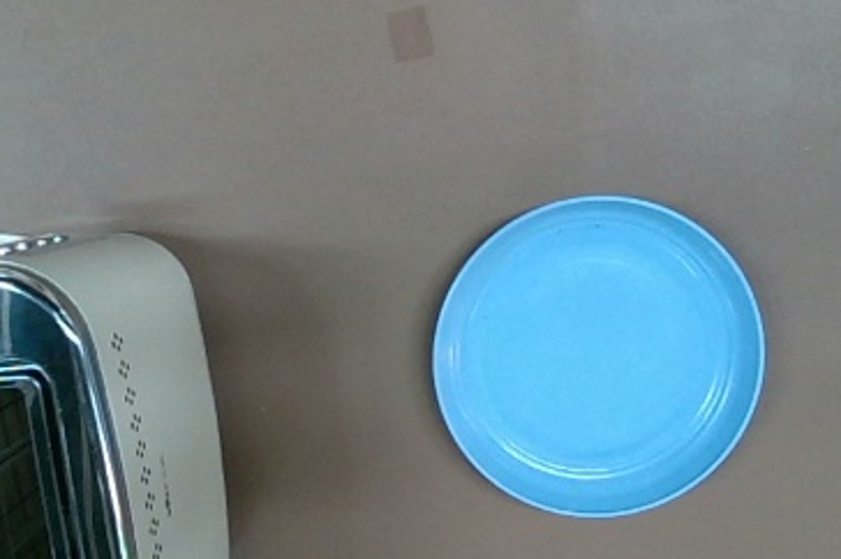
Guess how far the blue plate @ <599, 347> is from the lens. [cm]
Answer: 55.2 cm
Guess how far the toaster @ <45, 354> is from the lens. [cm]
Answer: 38.4 cm
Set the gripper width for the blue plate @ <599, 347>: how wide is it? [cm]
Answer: 19.8 cm
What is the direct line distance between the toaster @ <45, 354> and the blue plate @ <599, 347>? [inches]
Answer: 12.7 in
